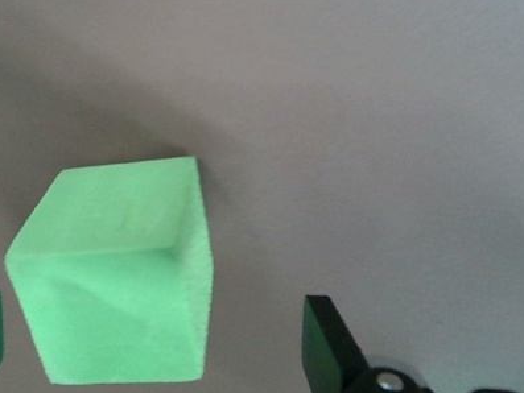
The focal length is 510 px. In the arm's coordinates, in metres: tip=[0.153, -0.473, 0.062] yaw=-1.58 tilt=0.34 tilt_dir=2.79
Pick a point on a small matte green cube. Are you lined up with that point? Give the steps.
Small matte green cube: pixel (112, 276)
Spot straight below the gripper: (154, 320)
Offset right in the image ≈ -0.011 m
Offset up in the image ≈ 0.019 m
Image right, in the arm's axes = (cos(yaw), sin(yaw)) = (cos(-1.58), sin(-1.58)) = (-0.009, -1.000)
Image up, in the arm's axes = (-sin(yaw), cos(yaw)) = (1.000, -0.009)
Move = offset right · image right + offset up · image up = -0.011 · (-0.009, -1.000) + 0.019 · (1.000, -0.009) = (0.019, 0.011) m
Goal = tip + move = (0.153, -0.473) + (0.019, 0.011) = (0.172, -0.462) m
Distance to move = √(0.019² + 0.011²) = 0.022 m
Lined up (within 0.02 m)? 0.022 ≥ 0.02, so no
